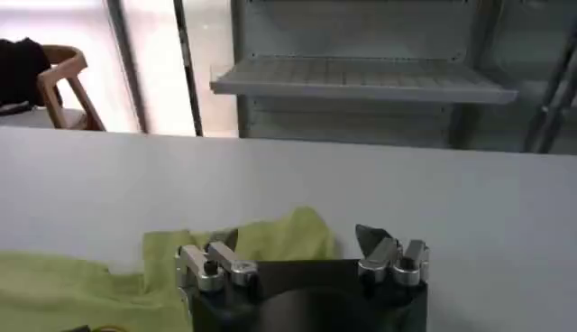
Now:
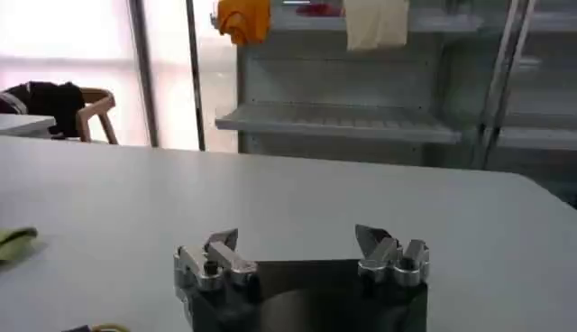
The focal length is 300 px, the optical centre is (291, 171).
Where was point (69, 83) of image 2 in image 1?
[27, 39]
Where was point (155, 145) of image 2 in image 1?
[141, 111]
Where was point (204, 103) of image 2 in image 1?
[194, 60]
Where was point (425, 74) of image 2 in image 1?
[463, 15]
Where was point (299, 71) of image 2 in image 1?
[309, 16]
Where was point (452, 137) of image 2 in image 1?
[501, 96]
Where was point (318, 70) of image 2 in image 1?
[332, 14]
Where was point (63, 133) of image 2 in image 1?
[28, 102]
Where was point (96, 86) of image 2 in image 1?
[62, 42]
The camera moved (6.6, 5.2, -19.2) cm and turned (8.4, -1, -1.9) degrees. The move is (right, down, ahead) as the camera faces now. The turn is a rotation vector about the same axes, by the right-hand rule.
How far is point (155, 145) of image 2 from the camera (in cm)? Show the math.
Match in image 1: (141, 111)
Lens distortion: small
With the camera's turn undone = (141, 111) rotated by (-8.4, 1, 1.9) degrees = (152, 151)
Shift in y = 151 - 145 = 6 px, too small to triangulate
Depth by eye: about 196.3 cm
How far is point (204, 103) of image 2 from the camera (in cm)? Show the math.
Match in image 1: (194, 60)
Lens distortion: small
With the camera's turn undone = (194, 60) rotated by (-8.4, 1, 1.9) degrees = (207, 105)
Shift in x = 207 - 204 = 3 px, too small to triangulate
Depth by eye: about 177.5 cm
